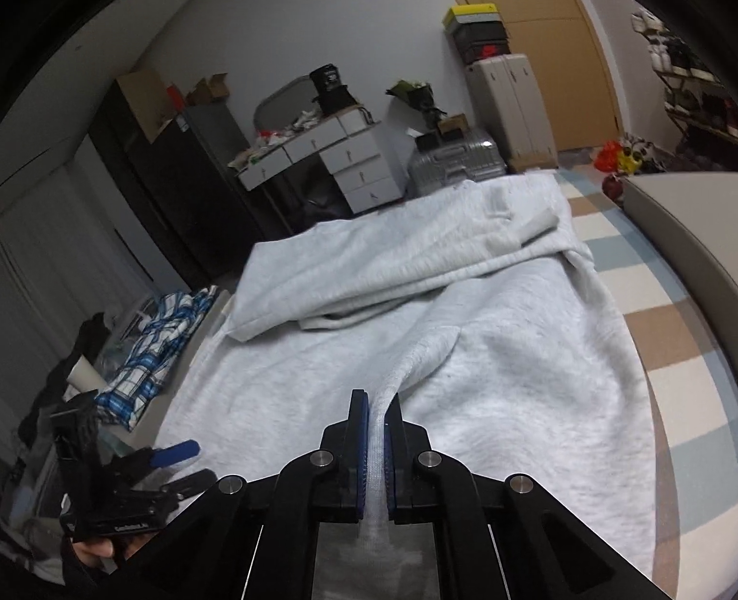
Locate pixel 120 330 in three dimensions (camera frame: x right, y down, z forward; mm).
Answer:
(-1497, 149, 1310)

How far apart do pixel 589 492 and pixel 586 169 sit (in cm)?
178.0

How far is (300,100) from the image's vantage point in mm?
1617

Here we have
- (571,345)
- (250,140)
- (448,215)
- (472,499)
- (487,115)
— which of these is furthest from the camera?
(250,140)

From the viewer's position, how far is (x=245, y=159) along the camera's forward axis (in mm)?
1680

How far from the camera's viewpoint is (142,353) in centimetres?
42.1

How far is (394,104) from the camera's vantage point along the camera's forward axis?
1620 millimetres

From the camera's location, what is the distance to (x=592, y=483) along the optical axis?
0.104 metres

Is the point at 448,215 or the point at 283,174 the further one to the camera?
the point at 283,174

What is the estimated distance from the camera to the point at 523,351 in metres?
0.170

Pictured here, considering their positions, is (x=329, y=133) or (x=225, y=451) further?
(x=329, y=133)

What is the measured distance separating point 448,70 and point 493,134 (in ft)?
1.770

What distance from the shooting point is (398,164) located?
1.753 meters

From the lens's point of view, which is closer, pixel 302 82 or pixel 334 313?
pixel 334 313

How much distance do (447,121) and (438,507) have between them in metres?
1.828

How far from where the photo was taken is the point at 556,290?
21.1 cm

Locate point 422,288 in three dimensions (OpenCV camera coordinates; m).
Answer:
(0.053, -0.012, 0.288)

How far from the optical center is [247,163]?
1.679m

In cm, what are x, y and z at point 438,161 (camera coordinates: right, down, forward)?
(32.1, -65.9, 126.7)

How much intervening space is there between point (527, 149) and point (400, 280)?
4.852 ft

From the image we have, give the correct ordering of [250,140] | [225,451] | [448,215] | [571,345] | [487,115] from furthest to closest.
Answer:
[250,140], [487,115], [448,215], [225,451], [571,345]

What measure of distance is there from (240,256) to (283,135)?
0.989 meters

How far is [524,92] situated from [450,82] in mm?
584
